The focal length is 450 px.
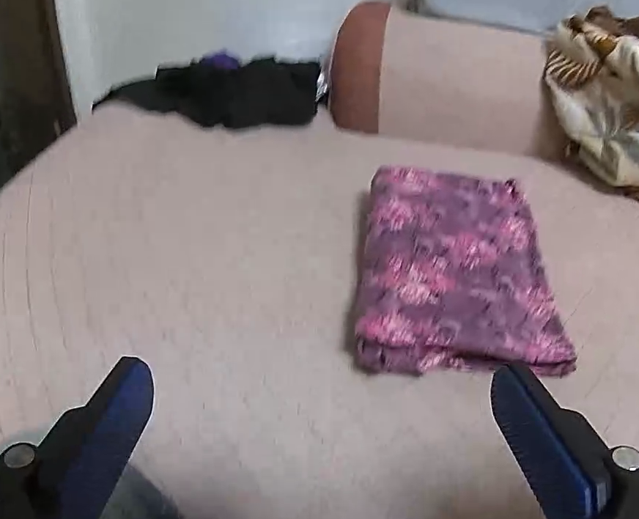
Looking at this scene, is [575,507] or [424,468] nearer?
[575,507]

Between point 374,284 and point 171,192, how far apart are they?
0.363 m

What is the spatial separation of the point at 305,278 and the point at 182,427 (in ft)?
0.733

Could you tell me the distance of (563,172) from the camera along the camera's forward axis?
2.403ft

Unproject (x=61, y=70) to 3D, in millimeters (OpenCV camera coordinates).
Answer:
(-796, -567, 1129)

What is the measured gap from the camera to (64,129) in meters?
1.214

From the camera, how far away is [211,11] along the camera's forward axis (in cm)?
106.5

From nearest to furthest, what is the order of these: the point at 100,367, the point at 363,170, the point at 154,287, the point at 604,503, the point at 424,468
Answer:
the point at 604,503
the point at 424,468
the point at 100,367
the point at 154,287
the point at 363,170

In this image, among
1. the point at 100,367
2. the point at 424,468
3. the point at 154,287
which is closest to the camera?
the point at 424,468

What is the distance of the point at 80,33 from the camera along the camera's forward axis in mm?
1144

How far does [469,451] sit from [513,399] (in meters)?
0.283

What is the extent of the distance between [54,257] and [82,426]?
54.4 cm

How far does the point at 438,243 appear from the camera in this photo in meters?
0.493

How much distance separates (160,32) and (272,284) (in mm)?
1013

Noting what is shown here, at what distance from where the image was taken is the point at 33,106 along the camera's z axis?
108.4cm

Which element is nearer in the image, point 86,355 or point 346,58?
point 86,355

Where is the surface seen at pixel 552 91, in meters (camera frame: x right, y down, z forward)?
(0.440, -0.311, 0.722)

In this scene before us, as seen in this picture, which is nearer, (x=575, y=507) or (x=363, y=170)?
(x=575, y=507)

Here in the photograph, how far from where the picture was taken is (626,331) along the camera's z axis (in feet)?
1.442

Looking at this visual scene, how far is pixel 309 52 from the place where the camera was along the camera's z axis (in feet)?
3.559

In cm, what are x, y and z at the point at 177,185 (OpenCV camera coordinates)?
(-21.9, -11.2, 66.5)

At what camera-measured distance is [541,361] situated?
397mm

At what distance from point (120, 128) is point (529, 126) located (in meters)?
0.816
